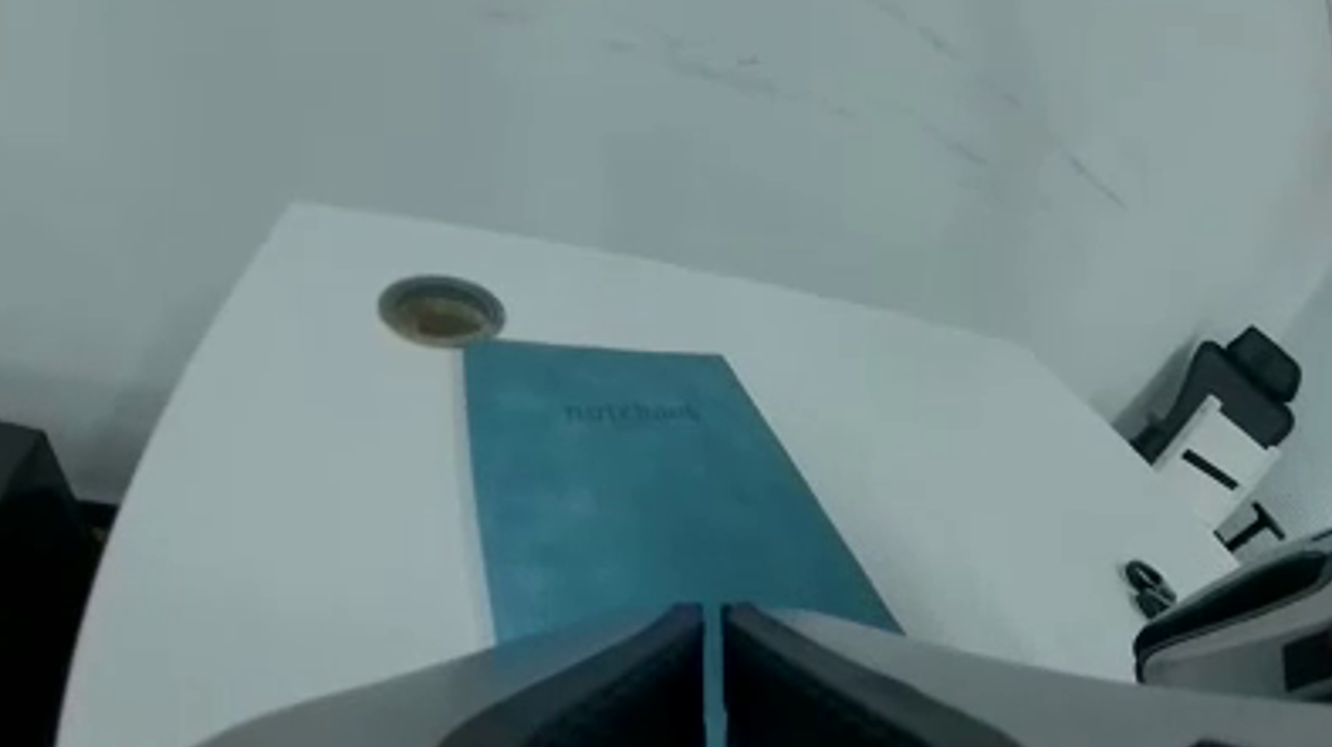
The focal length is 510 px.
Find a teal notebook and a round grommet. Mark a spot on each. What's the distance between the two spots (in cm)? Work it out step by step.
Teal notebook: pixel (627, 485), depth ≈ 19.9 cm
Round grommet: pixel (441, 312), depth ≈ 25.5 cm
Difference across the image ≈ 13.4 cm
Depth difference = 25.5 − 19.9 = 5.6 cm
Total distance = √(difference across the image² + depth difference²) = √(13.4² + 5.6²) = 14.5 cm
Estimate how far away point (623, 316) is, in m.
0.33
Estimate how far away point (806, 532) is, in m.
0.21
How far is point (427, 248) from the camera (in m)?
0.30
